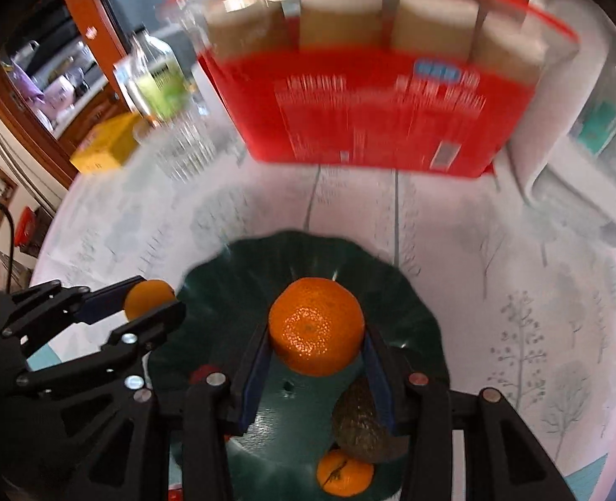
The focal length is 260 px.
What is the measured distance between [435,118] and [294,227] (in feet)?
0.530

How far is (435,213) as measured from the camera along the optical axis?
0.229 meters

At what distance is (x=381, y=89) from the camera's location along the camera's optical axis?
15.6cm

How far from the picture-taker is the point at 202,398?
0.065m

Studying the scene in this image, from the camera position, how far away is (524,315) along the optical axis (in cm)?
17.3

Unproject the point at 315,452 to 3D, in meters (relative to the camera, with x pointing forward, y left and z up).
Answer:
(0.150, -0.005, -0.154)

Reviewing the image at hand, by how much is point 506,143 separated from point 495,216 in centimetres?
13.6

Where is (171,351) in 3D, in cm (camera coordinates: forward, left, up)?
(18.4, 11.9, -8.5)

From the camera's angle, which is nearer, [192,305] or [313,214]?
[192,305]

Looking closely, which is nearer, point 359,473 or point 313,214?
point 359,473

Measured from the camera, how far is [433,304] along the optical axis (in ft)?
0.636

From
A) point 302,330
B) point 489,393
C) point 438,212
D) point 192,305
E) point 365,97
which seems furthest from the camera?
point 438,212

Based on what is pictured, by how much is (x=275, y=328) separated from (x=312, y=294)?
23 mm

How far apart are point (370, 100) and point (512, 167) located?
233mm

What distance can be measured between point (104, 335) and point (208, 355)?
0.157 meters

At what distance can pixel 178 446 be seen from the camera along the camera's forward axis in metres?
0.144

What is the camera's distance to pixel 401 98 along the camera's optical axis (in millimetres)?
160

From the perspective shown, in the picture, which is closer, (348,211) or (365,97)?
(365,97)

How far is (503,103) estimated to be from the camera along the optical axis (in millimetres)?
130

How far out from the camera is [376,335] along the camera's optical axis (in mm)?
104

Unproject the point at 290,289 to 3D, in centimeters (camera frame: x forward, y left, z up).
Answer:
(11.7, 0.8, -1.8)

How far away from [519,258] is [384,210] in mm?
156

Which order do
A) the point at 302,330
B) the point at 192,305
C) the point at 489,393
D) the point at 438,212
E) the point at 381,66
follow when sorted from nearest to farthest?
the point at 489,393
the point at 302,330
the point at 381,66
the point at 192,305
the point at 438,212
